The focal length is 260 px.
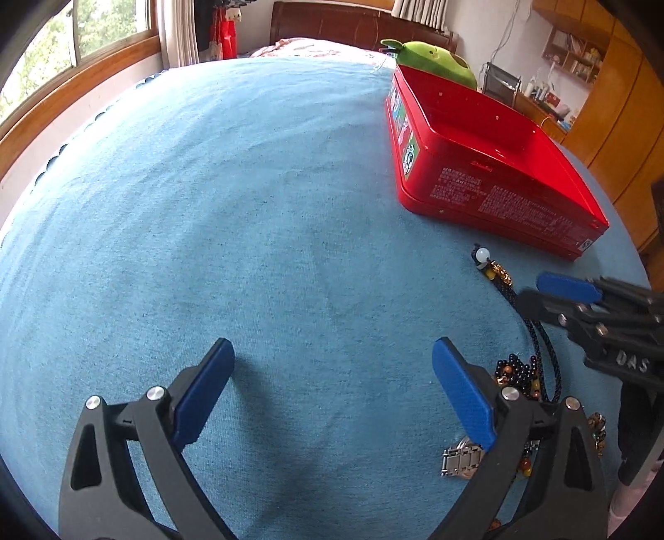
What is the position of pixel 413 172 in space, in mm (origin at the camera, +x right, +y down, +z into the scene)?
(57, -72, 164)

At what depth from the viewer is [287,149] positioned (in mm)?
207

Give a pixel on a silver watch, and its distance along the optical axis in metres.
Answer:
(461, 461), 0.094 metres

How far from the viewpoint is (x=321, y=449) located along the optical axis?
0.327 ft

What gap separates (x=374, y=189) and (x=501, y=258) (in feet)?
0.392

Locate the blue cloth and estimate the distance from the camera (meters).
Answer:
[249, 208], 0.166 meters

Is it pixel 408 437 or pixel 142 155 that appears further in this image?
pixel 142 155

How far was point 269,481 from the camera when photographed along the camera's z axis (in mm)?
87

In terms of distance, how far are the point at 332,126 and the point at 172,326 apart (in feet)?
0.781

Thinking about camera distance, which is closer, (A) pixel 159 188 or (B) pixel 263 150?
(A) pixel 159 188

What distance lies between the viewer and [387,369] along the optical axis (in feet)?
0.406

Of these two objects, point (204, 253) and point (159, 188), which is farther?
point (159, 188)

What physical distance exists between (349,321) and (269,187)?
0.114 m

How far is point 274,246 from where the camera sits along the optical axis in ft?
0.500

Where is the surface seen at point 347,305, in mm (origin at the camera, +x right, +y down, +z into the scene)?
(8, 18, 140)

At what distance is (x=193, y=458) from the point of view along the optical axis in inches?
3.38

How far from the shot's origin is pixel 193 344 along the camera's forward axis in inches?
4.54

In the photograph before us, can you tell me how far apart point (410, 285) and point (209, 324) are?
0.389 feet

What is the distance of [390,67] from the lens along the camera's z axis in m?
0.443
